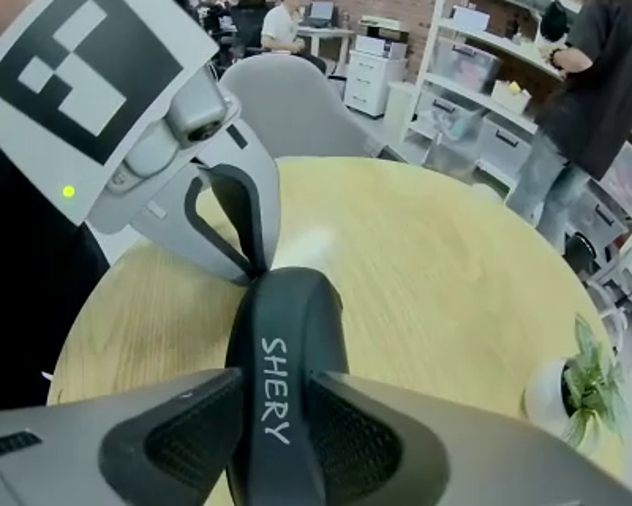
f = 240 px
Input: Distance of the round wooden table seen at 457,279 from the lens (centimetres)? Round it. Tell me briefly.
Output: About 22 centimeters from the camera.
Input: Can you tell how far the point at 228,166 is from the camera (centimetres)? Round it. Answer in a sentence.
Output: I'd estimate 13 centimeters.
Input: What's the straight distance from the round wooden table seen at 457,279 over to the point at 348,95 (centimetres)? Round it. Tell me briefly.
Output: Estimated: 270 centimeters.
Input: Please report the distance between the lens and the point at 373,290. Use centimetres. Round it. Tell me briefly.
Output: About 21 centimeters.
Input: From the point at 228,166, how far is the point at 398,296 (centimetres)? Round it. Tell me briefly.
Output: 17 centimeters
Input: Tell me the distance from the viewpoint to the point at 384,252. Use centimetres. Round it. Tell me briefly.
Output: 23 centimeters or so.
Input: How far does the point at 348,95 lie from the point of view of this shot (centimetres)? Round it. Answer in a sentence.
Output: I'd estimate 231 centimeters.
